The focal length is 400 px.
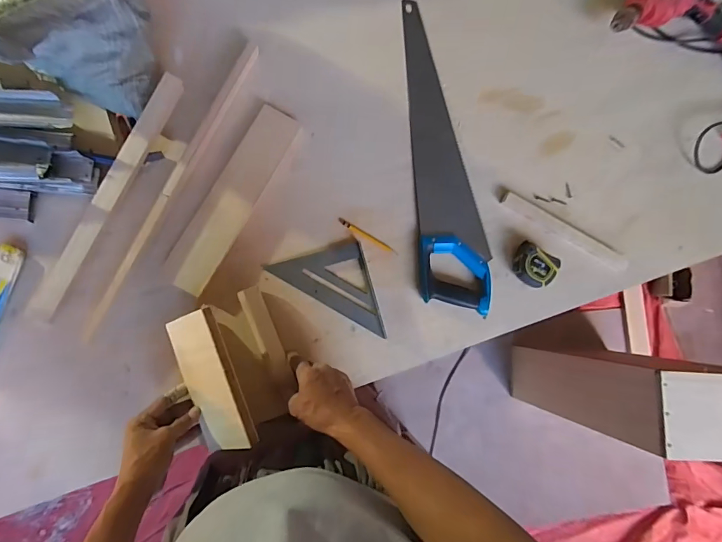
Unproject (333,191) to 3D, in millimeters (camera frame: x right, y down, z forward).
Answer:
(-52, -148, 728)

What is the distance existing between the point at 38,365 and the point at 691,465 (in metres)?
2.09

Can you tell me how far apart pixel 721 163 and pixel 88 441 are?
4.241ft

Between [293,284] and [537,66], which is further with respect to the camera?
[537,66]

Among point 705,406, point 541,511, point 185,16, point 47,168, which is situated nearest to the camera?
point 47,168

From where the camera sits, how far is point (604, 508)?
5.297 feet

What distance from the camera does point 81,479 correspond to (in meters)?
0.63

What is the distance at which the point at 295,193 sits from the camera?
71.6 centimetres

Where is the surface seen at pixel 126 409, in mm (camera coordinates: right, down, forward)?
(-388, 227, 648)

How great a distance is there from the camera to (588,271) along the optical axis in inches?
30.79

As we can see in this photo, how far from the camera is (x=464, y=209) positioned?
0.78 m

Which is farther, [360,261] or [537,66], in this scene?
[537,66]

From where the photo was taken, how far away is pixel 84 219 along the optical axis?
62.6cm

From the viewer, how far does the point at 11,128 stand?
0.61m

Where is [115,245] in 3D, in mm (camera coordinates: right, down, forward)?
(-420, -44, 651)

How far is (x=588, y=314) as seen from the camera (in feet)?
5.42

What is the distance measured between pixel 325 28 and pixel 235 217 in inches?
15.81

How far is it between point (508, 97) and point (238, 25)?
21.67 inches

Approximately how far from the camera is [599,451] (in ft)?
5.18

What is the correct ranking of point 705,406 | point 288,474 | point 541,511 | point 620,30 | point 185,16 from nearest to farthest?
point 288,474
point 185,16
point 620,30
point 705,406
point 541,511

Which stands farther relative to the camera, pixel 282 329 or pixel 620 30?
pixel 620 30

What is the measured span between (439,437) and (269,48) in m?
1.34

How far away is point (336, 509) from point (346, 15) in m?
0.81
